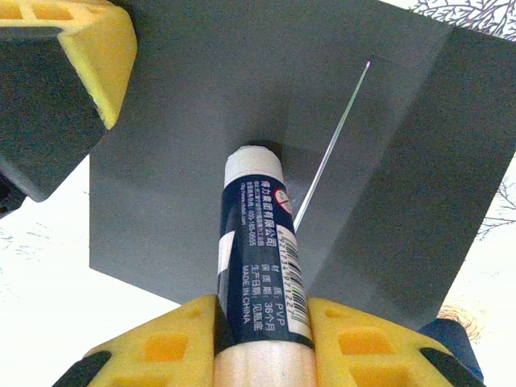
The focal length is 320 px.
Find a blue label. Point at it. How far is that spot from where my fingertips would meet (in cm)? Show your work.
Where the fingertips would meet: at (264, 313), depth ≈ 9.3 cm
Blue label: at (262, 300), depth ≈ 7.6 cm
Ahead = object depth - fingertip depth = 7.6 - 9.3 = -1.7 cm
Right of the fingertips ≈ -0.1 cm
Down from the fingertips ≈ -1.0 cm
Distance = √(ahead² + right² + down²) = √((-1.7)² + (-0.1)² + (-1.0)²) = 2.0 cm
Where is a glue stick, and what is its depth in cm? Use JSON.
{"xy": [264, 346], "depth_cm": 6.8}
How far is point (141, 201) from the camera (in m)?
0.159
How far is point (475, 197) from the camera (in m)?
0.124
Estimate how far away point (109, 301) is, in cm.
20.8
